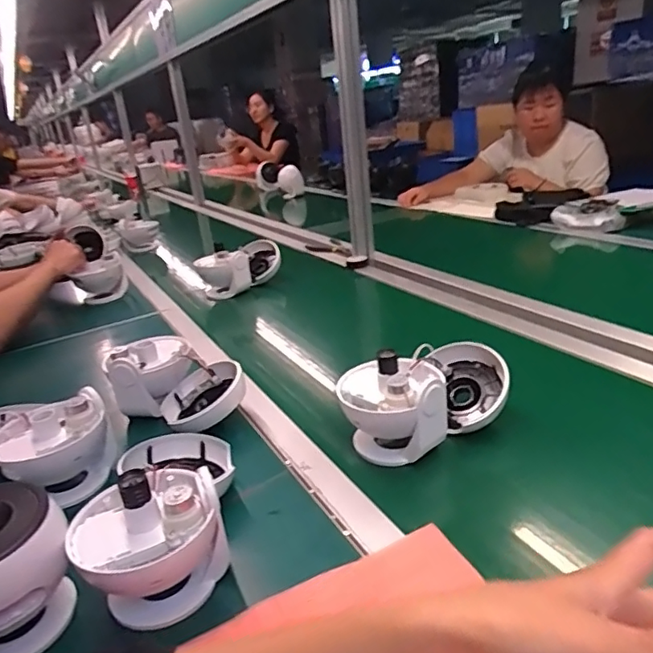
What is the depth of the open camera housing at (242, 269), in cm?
126.1
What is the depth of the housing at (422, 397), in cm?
63.5
